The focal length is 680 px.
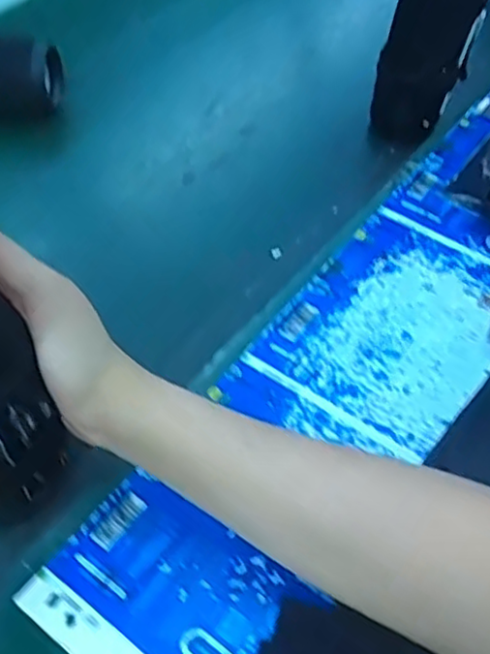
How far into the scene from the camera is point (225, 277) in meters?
0.504

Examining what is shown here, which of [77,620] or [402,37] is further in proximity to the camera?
[402,37]

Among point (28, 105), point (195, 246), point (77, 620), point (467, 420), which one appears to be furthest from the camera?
point (28, 105)

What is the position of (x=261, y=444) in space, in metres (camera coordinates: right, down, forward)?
(0.008, 0.054, 0.311)

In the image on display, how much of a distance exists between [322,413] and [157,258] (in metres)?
0.205

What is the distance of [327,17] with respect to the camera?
0.778 metres

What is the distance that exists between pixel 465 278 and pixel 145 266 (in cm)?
24.4

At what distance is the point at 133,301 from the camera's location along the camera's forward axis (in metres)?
0.539

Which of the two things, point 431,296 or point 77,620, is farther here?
point 431,296

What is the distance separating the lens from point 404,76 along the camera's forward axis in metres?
0.536

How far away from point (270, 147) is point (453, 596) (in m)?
0.417

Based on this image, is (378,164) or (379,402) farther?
(378,164)

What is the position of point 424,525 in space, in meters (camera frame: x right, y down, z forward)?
(0.076, 0.084, 0.289)

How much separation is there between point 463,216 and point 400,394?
0.574 ft

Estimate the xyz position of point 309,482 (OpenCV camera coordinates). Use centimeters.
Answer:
(2.9, 7.0, 30.4)

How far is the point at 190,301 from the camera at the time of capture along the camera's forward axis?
0.515 m

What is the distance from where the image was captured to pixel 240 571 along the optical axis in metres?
0.355

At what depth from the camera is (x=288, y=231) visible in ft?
1.708

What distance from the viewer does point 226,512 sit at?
12.59 inches

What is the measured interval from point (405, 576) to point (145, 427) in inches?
5.13

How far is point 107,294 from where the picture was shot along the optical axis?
553mm

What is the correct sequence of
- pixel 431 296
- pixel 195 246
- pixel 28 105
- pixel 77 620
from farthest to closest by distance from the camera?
pixel 28 105 > pixel 195 246 > pixel 431 296 > pixel 77 620

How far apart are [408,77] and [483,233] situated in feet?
0.451
